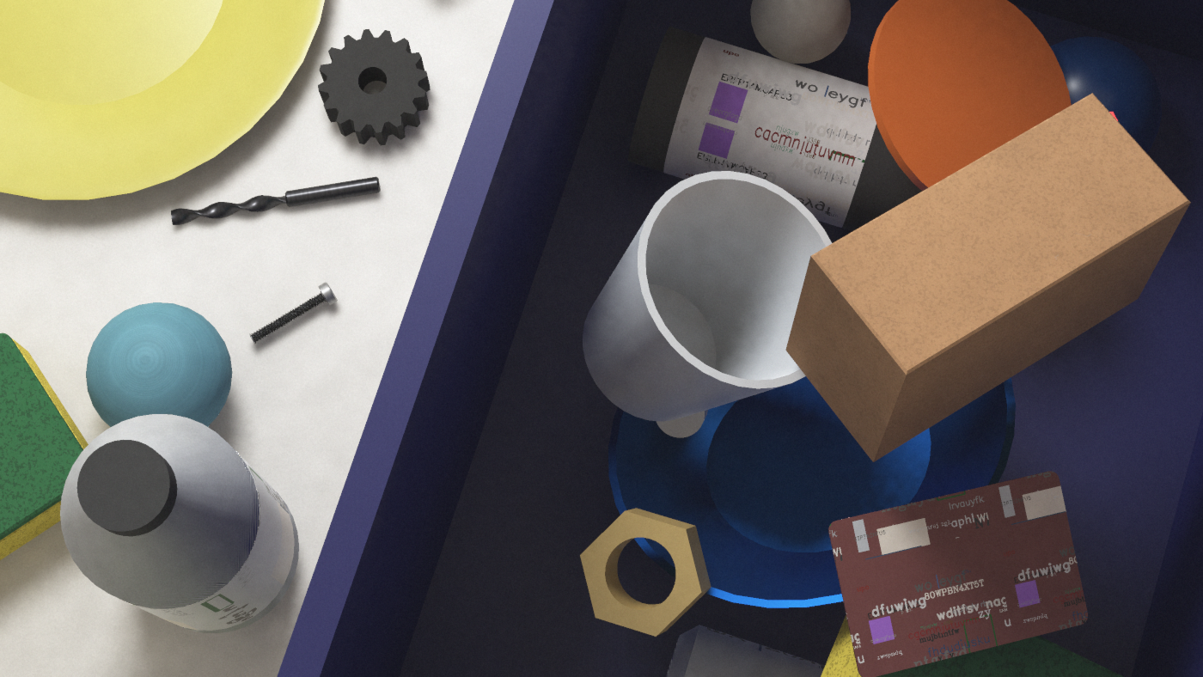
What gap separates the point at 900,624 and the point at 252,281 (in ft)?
1.047

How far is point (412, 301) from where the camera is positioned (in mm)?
690

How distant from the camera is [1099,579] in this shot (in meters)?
0.889

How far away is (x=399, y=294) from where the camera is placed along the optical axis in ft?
3.007

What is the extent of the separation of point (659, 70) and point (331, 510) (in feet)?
0.722

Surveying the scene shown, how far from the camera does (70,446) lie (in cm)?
86.9

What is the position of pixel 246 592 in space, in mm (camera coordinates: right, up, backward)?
(-131, -94, -822)

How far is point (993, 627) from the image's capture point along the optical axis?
76.0 centimetres

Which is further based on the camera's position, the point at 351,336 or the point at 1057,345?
the point at 351,336

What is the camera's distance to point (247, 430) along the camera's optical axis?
905 millimetres

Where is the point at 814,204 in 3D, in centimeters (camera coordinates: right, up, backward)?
(8.4, 5.3, -88.2)

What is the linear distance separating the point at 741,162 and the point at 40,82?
29.8 cm

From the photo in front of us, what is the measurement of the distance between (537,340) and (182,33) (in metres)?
0.200

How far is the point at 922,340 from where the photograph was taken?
2.253 feet

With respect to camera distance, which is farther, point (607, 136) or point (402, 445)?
point (607, 136)

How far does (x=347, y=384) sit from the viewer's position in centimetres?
90.9
